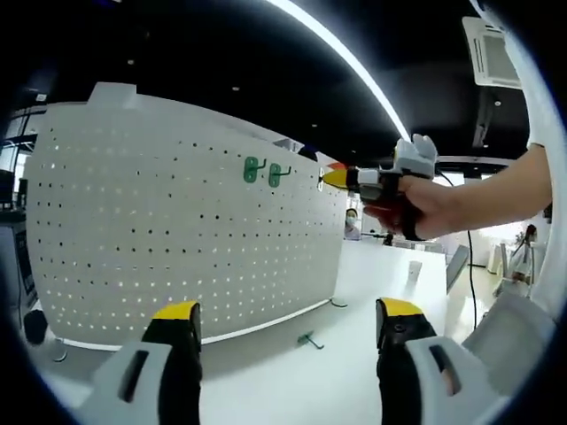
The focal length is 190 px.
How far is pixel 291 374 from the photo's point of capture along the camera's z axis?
21.6 cm

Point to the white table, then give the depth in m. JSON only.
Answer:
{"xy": [381, 266], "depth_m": 0.950}

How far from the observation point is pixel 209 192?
0.262m

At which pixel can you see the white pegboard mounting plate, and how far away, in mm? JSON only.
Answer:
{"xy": [177, 230], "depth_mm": 234}

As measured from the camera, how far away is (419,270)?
66.6 centimetres

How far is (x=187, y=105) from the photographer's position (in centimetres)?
220.0

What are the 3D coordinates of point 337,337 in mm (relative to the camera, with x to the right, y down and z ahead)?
(106, 255, 323)

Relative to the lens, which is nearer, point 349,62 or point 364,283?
point 364,283

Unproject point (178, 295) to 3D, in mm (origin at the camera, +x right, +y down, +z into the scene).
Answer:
(-165, 121, 235)

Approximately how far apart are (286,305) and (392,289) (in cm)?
45.6

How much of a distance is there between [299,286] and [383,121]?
3639mm

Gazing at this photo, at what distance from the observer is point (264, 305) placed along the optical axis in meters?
0.351

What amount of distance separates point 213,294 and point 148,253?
0.126m

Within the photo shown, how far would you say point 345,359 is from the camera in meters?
0.249

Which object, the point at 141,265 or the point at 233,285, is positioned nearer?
the point at 141,265

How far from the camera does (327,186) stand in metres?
0.453

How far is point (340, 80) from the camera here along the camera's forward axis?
80.39 inches

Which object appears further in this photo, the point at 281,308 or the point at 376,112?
the point at 376,112

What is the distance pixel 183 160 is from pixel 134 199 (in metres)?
0.090
